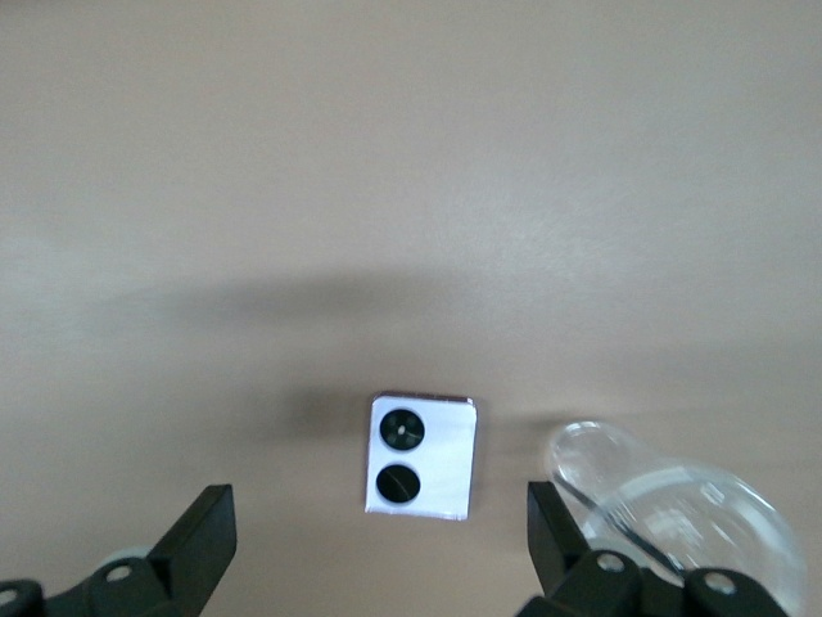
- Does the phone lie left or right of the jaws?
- right
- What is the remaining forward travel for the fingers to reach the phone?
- approximately 18.5 centimeters
